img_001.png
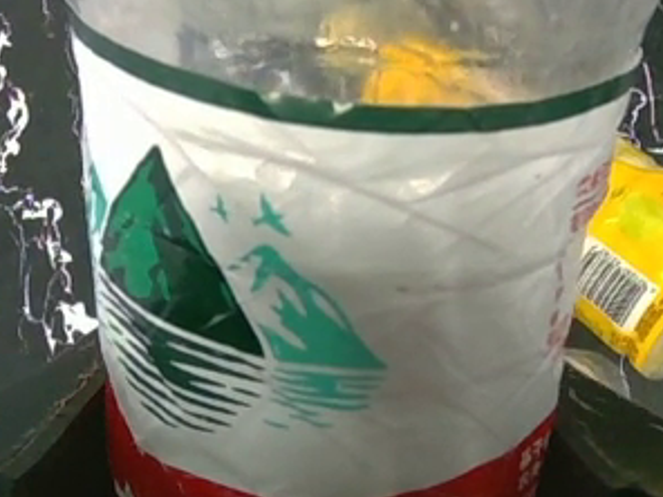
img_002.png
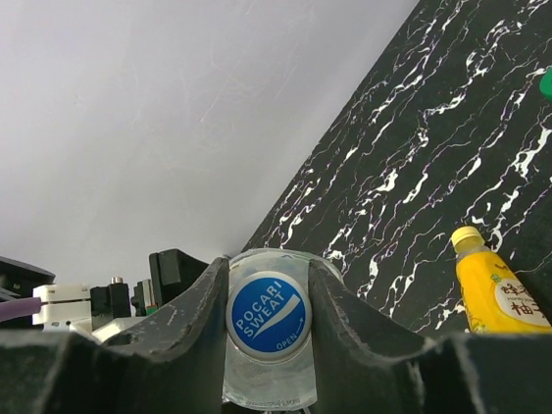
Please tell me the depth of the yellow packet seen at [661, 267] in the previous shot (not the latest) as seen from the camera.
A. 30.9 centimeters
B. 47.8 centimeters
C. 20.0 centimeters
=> A.
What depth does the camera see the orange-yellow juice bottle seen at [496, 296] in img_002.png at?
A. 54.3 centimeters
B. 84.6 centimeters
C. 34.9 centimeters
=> C.
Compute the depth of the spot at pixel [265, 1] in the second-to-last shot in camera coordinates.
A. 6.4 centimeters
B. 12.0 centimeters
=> A.
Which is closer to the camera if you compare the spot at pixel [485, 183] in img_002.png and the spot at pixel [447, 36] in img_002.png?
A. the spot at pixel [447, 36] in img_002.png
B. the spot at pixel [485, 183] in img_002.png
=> B.
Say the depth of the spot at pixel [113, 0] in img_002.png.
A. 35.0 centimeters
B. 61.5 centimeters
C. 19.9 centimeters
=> B.
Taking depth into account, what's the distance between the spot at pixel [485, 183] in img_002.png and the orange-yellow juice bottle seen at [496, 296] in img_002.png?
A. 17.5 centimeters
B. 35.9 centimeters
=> A.
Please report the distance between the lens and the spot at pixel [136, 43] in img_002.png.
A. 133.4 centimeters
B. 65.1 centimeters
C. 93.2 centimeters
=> B.
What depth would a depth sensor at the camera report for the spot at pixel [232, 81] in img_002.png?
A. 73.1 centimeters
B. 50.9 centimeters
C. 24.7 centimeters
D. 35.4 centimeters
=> A.
